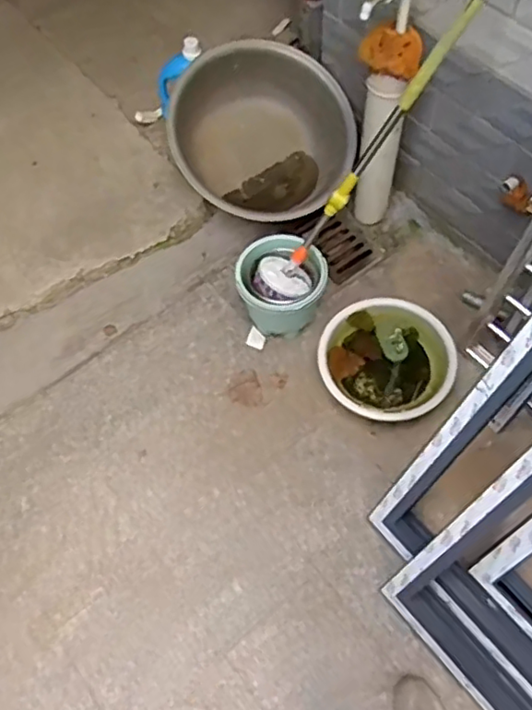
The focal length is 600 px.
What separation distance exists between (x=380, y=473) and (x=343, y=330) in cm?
40.5

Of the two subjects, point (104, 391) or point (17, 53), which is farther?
point (17, 53)

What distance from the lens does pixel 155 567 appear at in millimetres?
1481

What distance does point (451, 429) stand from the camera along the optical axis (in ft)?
3.940

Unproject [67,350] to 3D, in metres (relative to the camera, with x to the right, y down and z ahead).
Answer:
(-0.582, -0.012, 1.770)

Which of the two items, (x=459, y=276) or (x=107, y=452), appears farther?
(x=459, y=276)

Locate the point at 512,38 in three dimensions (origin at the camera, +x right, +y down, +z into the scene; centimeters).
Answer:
(54.1, -69.6, 134.0)

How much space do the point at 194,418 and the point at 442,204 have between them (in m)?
1.023

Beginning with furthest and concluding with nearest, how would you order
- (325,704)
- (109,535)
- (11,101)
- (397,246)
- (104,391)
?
1. (11,101)
2. (397,246)
3. (104,391)
4. (109,535)
5. (325,704)

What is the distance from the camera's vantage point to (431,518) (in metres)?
1.498

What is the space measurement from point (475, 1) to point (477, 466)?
1.103m

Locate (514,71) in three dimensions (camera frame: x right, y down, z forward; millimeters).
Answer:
(568, -647, 1389)

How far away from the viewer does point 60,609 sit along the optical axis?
1447mm

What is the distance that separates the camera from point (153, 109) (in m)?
2.212

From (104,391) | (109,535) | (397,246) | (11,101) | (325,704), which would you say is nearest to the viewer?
(325,704)

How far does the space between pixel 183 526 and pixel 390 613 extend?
54.5cm

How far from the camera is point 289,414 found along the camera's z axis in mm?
1658

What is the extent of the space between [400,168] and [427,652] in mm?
1409

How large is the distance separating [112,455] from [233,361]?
0.426 metres

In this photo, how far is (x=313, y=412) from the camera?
5.422ft

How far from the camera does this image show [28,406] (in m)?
1.699

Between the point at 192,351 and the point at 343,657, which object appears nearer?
the point at 343,657

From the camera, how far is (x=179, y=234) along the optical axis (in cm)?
193.0
